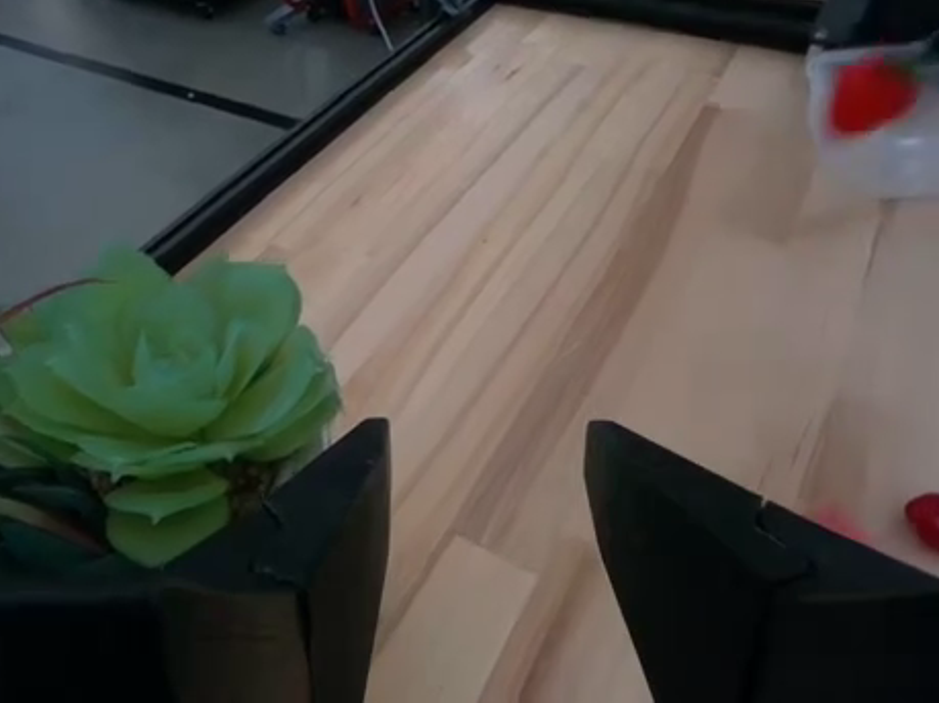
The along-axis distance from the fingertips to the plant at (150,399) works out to 5.6cm.
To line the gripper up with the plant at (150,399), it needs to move 8.1cm left.
